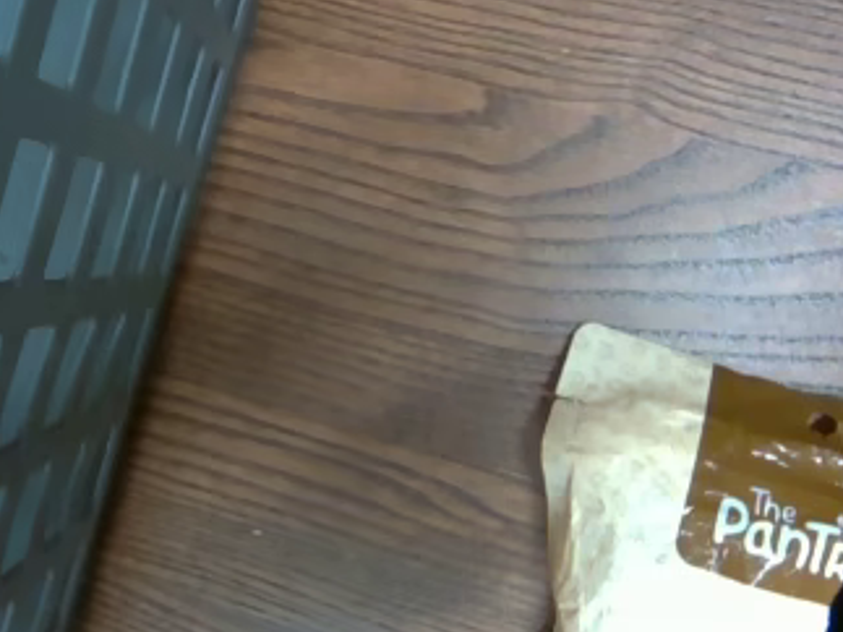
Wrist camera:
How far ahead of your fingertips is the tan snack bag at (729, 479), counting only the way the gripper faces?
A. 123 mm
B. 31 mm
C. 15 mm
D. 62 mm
A

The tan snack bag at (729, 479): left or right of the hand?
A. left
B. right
B

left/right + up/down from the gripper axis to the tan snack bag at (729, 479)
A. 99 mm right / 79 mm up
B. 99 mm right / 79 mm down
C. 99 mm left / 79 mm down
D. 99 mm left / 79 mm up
B

